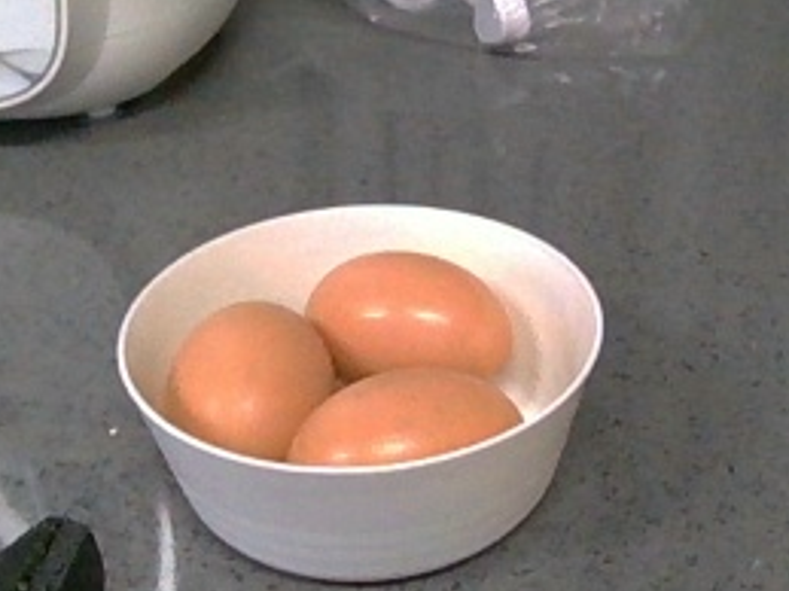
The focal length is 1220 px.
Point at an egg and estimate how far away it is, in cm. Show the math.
Position in the image: (403, 415)
Edges: (299, 427), (514, 403)
Size in the image = √((514 − 299)² + (427 − 403)²) = 216 px
Physical size ≈ 5.0 cm
Distance = focal length × physical size / size in the image = 1220 × 5.0 / 216 = 28.2 cm
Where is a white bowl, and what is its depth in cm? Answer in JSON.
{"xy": [397, 522], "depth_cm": 26.4}
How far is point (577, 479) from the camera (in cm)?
31.7
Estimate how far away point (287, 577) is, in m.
0.29
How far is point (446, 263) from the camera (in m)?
0.33
